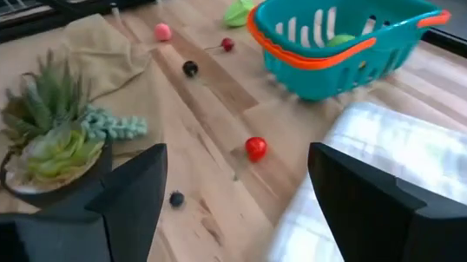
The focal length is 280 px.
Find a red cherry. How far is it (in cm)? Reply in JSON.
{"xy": [256, 144], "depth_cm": 30.9}
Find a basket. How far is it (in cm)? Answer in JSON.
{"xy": [327, 9], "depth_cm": 45.6}
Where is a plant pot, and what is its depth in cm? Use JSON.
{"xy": [40, 199], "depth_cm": 24.5}
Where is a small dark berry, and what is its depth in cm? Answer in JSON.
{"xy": [177, 197], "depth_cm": 28.2}
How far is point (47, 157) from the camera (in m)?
0.244
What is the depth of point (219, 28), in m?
0.559
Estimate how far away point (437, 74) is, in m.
0.404
